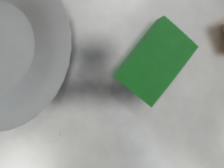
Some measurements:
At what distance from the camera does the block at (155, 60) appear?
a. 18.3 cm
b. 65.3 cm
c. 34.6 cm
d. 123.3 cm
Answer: a
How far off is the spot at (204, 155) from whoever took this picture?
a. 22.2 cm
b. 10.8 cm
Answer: a
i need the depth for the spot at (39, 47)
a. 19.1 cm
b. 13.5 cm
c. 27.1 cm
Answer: a
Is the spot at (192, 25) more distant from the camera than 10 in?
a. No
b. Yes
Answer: a
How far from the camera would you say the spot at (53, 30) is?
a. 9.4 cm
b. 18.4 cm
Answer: b
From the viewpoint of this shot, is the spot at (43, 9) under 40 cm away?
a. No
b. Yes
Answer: b
